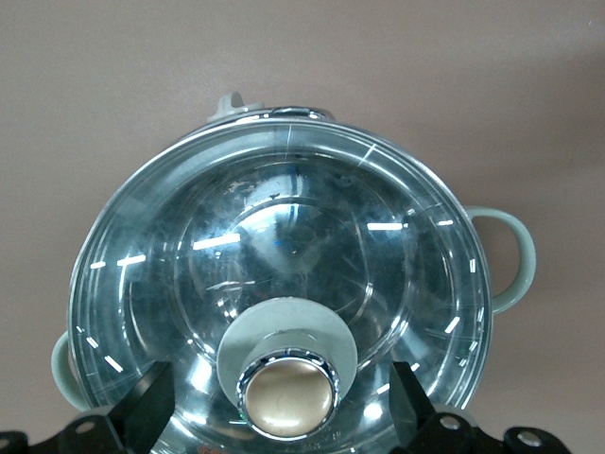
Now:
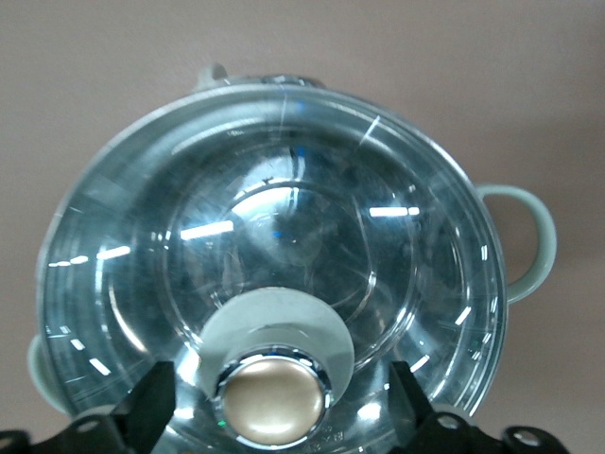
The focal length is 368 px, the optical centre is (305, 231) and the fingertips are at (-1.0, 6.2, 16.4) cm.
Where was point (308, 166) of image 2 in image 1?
[312, 184]
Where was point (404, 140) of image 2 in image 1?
[399, 164]
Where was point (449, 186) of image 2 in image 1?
[441, 207]
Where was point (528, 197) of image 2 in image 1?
[512, 220]
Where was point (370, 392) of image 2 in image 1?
[371, 391]
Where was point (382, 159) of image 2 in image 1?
[379, 179]
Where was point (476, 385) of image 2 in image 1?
[463, 390]
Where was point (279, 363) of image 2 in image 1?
[295, 364]
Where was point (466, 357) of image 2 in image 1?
[454, 364]
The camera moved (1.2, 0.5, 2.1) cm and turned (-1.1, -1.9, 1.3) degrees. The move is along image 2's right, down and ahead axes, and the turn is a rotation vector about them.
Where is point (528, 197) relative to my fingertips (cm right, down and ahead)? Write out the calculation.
In image 1: (512, 220)
Lens distortion: small
Without the rotation = (512, 220) rotated by (1.1, 1.9, -1.3) degrees = (528, 208)
Disparity in y = 208 - 197 = 11 px
Pixels from centre = 208 - 231 = -23 px
Depth = (focal length · move down - pixels from centre · move ahead) / disparity = (368 · 0.5 - (-23) · 2.1) / 11 = (184 - (-48.3)) / 11 = 232.3 / 11 = 21.1 cm
Right of the camera ≈ 13.0 cm
Down from the camera ≈ -2.0 cm
From the fingertips = (right, down, depth) - fingertips = (13.0, -2.0, 21.1) - (-1.0, 6.2, 16.4) = (14.0, -8.2, 4.7) cm
Between the fingers? no
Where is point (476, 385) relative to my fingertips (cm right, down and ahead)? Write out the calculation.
In image 1: (463, 390)
Lens distortion: small
Without the rotation = (463, 390) rotated by (1.1, 1.9, -1.3) degrees = (480, 380)
Disparity in y = 380 - 385 = -5 px, too small to triangulate
Depth ≈ 20.9 cm
Right of the camera ≈ 9.9 cm
Down from the camera ≈ 8.9 cm
From the fingertips = (right, down, depth) - fingertips = (9.9, 8.9, 20.9) - (-1.0, 6.2, 16.4) = (10.9, 2.7, 4.5) cm
Between the fingers? no
